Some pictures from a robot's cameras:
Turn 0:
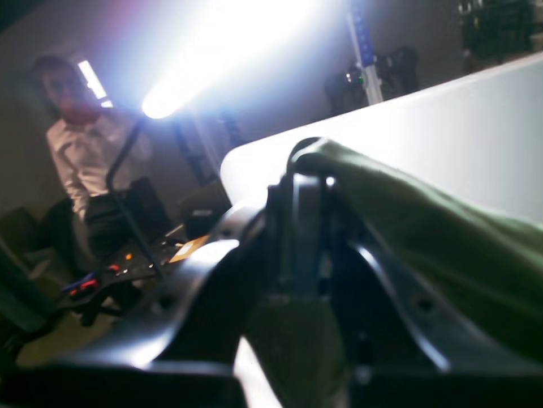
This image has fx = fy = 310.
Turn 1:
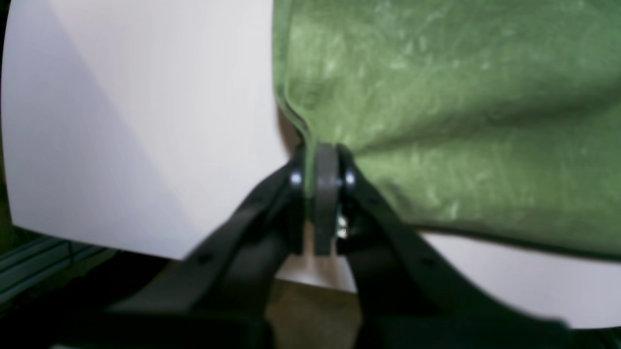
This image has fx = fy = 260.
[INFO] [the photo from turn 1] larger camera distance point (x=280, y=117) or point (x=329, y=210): point (x=280, y=117)
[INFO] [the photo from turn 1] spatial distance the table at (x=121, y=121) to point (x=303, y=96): 12.0 centimeters
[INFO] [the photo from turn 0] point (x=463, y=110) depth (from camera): 42.3 centimeters
